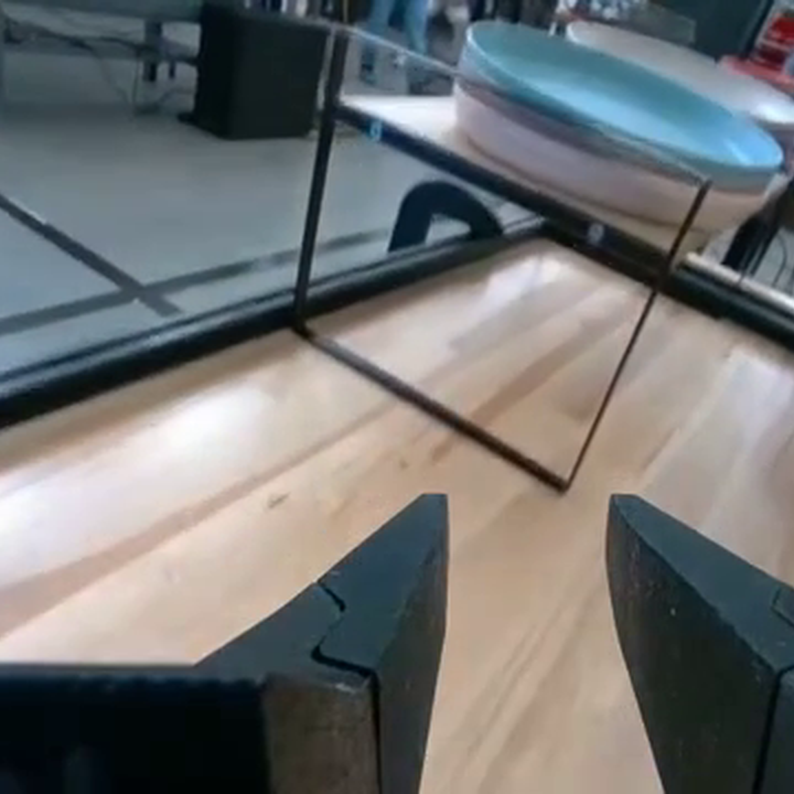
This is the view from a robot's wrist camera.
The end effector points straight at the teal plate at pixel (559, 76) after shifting 0.041 m to the right and 0.095 m up.
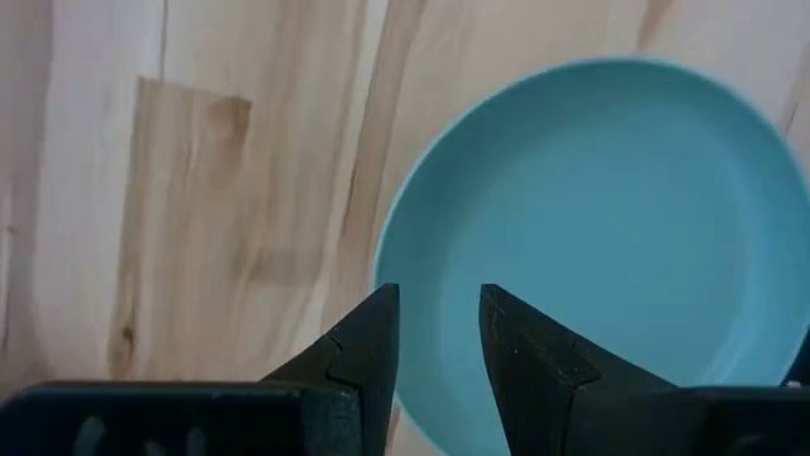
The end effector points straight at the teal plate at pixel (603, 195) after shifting 0.075 m to the right and 0.009 m up.
